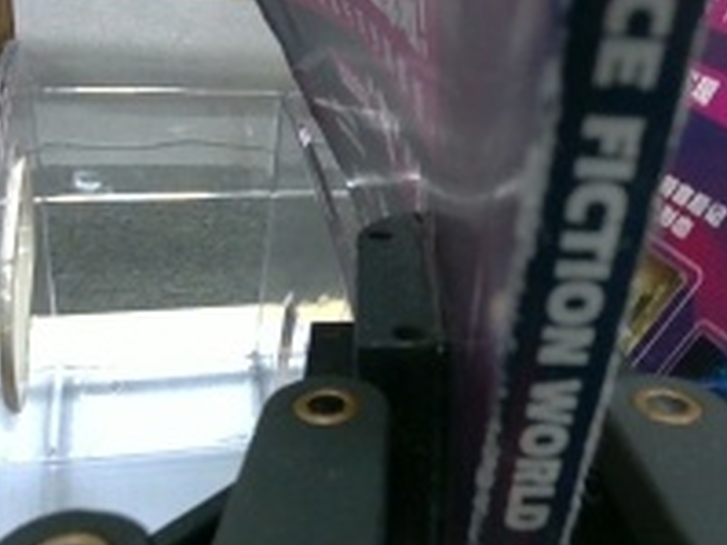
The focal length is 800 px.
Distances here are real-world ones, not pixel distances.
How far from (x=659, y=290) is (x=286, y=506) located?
148 millimetres

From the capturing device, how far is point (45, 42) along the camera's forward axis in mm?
1867

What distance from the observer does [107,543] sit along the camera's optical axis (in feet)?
0.206

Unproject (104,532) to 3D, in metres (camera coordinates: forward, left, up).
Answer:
(0.064, 0.020, -0.020)

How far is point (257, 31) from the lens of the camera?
6.984ft

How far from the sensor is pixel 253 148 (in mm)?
261

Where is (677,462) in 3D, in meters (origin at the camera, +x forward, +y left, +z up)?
(0.067, -0.027, -0.016)

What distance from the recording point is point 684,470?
0.219ft

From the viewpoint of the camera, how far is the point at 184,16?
210.8 centimetres

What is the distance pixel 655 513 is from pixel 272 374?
0.266 meters

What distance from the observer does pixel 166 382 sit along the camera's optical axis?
1.037ft

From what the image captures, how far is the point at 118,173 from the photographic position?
0.255 m

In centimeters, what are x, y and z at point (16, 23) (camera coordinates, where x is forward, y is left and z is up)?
(190.5, 84.1, 60.4)

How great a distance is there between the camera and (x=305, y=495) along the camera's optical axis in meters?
0.064

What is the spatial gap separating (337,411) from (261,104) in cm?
19.0

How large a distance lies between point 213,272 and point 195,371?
3.459 ft
